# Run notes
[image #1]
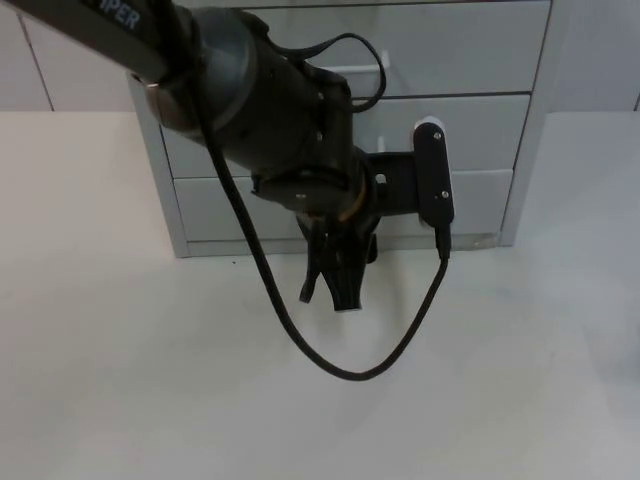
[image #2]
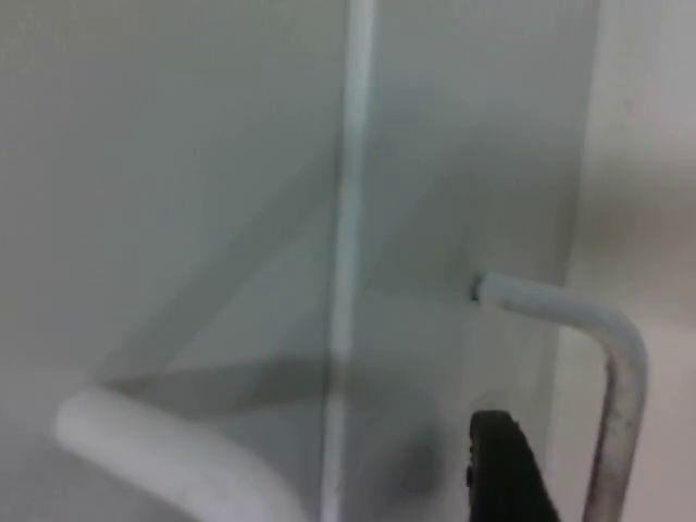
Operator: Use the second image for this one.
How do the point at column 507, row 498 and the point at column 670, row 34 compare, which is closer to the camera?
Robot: the point at column 507, row 498
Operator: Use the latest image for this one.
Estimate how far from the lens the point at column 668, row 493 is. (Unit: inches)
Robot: ~6 in
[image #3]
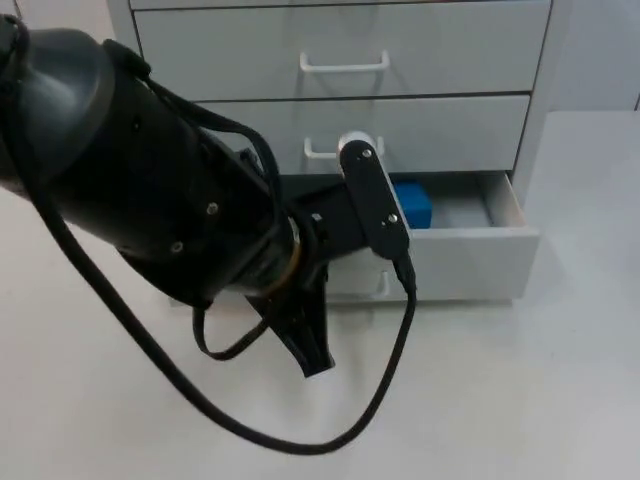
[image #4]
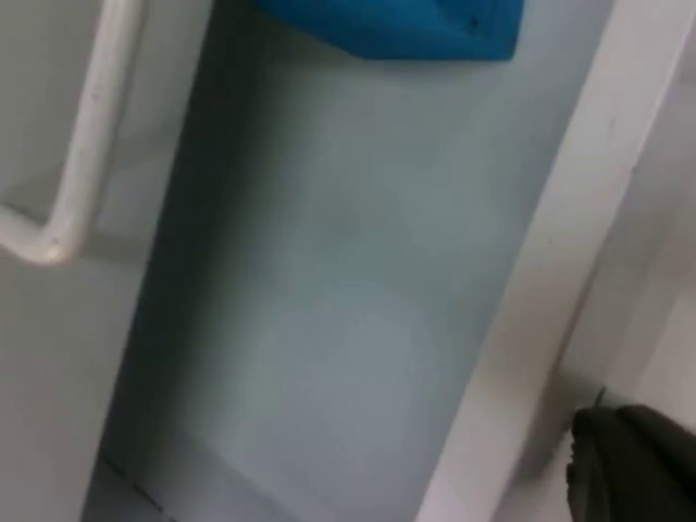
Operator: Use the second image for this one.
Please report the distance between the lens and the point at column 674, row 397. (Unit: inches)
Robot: ~6 in
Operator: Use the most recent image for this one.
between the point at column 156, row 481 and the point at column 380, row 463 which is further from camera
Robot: the point at column 156, row 481
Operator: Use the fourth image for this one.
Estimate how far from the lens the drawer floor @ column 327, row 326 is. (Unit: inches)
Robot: ~9 in
